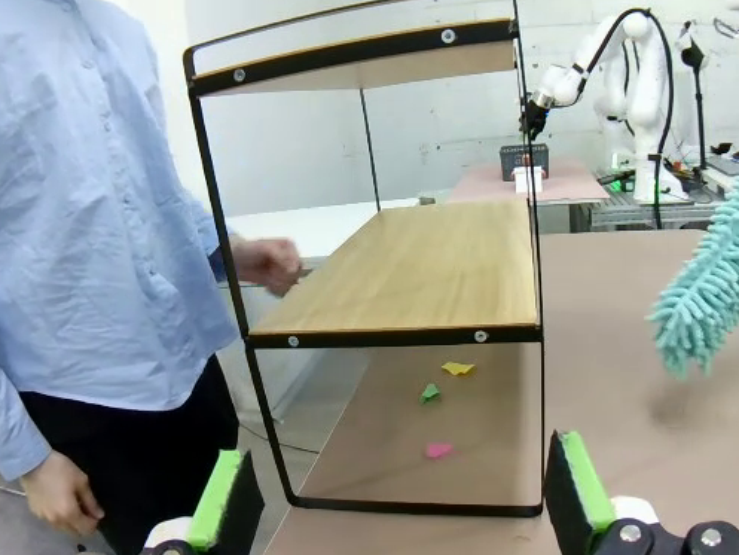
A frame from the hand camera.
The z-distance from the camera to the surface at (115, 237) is 568 millimetres.
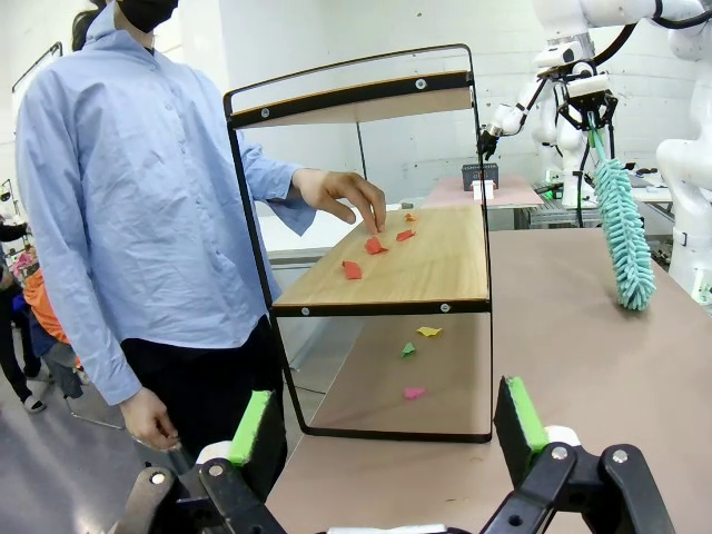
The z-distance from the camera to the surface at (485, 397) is 438 millimetres.
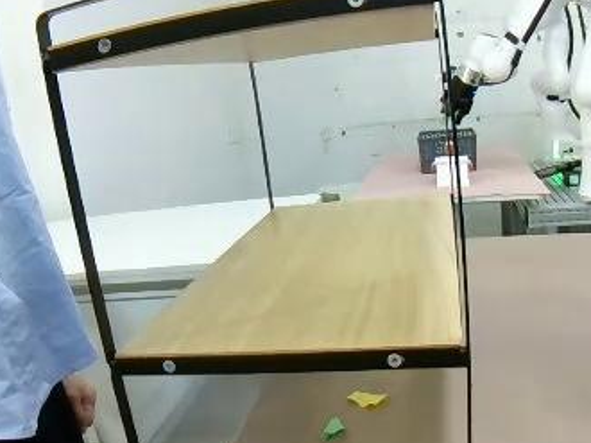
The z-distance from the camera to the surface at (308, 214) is 675 millimetres.
